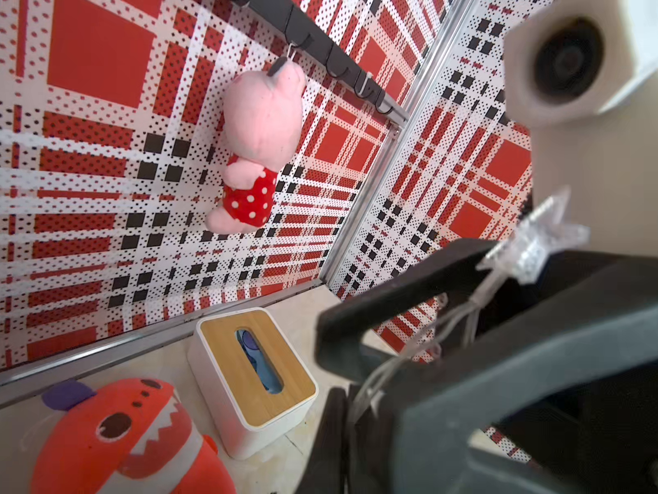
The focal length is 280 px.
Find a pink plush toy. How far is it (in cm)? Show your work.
Pixel: (262, 103)
Edge pixels: (228, 142), (294, 151)
Size in the image = √((294 − 228)² + (151 − 142)²) = 67 px
Actual size ≈ 7.5 cm
Depth = focal length × actual size ÷ size in the image = 280 × 7.5 ÷ 67 = 31.3 cm
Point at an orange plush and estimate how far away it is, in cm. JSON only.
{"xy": [125, 443], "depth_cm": 23.6}
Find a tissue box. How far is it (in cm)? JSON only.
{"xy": [254, 414], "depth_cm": 34.3}
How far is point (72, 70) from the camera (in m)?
0.237
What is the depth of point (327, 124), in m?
0.513
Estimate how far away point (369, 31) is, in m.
0.454
